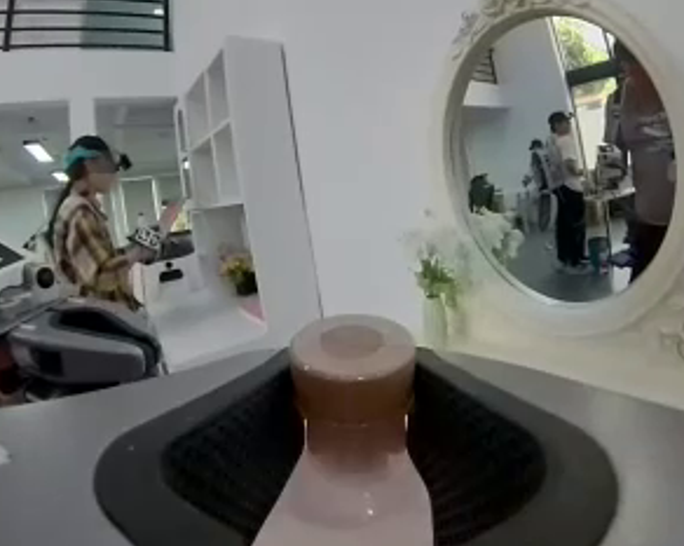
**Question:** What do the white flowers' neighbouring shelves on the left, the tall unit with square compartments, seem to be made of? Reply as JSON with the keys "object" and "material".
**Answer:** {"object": "tall shelf unit", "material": "painted wood or board"}

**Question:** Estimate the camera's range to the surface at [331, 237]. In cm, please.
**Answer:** Approx. 132.6 cm.

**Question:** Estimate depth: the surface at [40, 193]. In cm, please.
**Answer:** Approx. 359.9 cm.

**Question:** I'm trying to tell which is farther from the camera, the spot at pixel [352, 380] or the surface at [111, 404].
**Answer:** The spot at pixel [352, 380].

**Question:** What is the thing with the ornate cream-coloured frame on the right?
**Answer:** It is an oval mirror.

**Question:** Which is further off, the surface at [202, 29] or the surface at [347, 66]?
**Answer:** The surface at [202, 29].

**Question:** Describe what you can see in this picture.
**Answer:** Your wrist or gripper camera looks out over a pale pinkish part in a dark holder at a bright white room, with a person in a plaid shirt and cap by a shelf unit on the left and an ornate mirror reflecting other people on the right.

